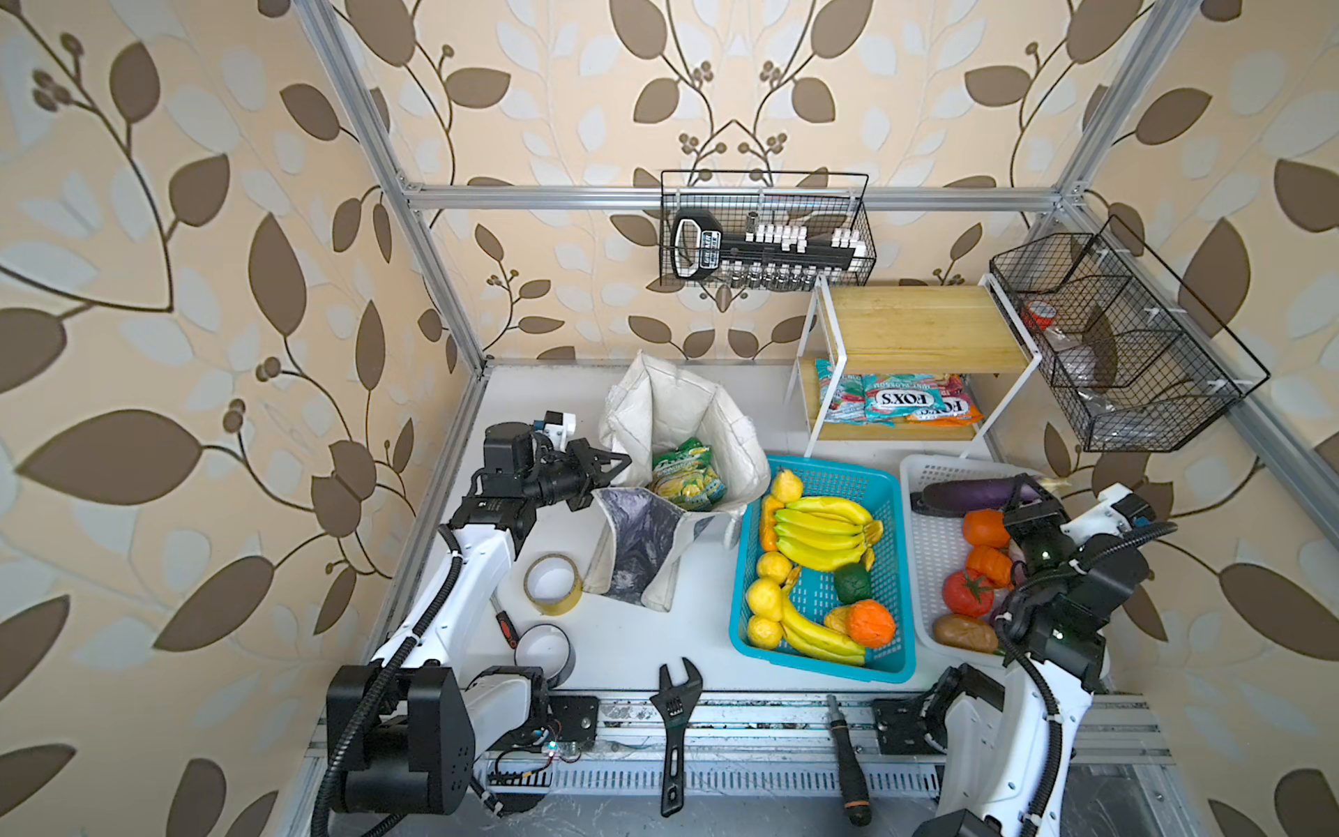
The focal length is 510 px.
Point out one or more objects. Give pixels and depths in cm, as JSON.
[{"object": "white canvas tote bag", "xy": [699, 462], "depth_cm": 91.2}, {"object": "white wooden two-tier shelf", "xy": [876, 362], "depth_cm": 77.5}, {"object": "black orange screwdriver", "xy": [853, 782], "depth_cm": 69.5}, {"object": "black adjustable wrench", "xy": [674, 702], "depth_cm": 76.3}, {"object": "yellow tape roll", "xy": [565, 607], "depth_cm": 87.8}, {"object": "teal plastic basket", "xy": [875, 484], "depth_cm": 91.2}]
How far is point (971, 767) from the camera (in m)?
0.556
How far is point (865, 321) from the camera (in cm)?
83.5
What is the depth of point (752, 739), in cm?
74.8
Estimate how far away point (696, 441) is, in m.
1.005
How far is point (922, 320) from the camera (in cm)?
83.3
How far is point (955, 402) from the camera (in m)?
0.910
